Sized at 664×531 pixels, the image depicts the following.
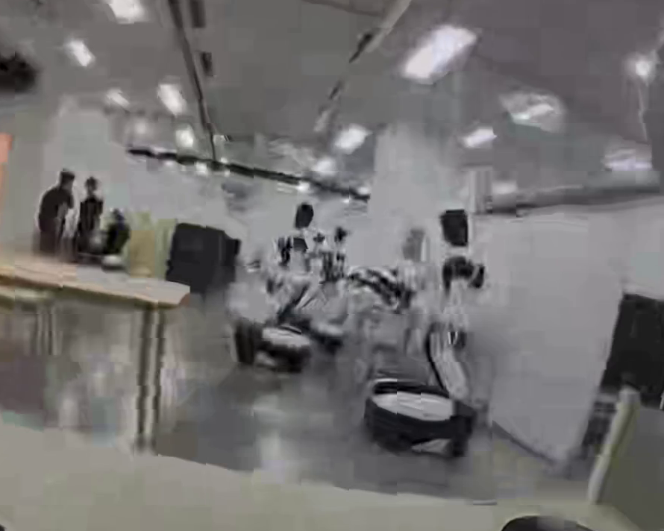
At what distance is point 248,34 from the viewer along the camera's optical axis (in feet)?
21.952

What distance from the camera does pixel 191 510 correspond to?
2.357ft

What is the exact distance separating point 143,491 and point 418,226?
5.595 m

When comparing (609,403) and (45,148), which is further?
(45,148)

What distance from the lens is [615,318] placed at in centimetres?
235.7

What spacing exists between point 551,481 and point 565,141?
734.0cm

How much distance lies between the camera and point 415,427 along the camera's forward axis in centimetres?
235.3

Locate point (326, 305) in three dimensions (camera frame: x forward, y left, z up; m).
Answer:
(5.104, 0.064, -0.479)

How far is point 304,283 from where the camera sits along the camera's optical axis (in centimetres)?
369.3

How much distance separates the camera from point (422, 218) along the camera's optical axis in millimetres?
5996

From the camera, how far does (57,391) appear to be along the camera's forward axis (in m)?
2.053

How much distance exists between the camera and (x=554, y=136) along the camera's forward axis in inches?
298.40

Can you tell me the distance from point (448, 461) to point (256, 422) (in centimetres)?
120.4

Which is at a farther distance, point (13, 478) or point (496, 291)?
point (496, 291)

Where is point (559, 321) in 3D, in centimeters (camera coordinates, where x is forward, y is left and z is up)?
(279.0, -164.3, -35.0)

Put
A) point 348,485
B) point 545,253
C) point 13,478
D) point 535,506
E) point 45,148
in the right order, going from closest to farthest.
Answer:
point 13,478
point 535,506
point 348,485
point 545,253
point 45,148

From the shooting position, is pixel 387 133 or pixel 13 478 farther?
pixel 387 133

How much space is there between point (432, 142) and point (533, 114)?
302.5 cm

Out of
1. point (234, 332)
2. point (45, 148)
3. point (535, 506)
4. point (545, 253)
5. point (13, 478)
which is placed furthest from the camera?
point (45, 148)

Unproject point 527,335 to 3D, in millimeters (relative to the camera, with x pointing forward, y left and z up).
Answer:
(3034, -1512, -489)

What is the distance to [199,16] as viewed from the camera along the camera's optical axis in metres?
6.283

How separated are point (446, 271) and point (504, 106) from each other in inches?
242.86

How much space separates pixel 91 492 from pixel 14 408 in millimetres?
1538
